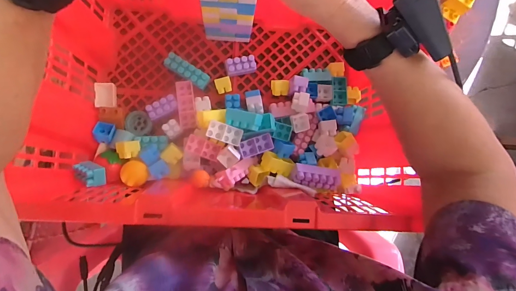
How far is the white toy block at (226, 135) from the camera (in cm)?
42.1
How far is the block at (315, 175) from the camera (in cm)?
44.3
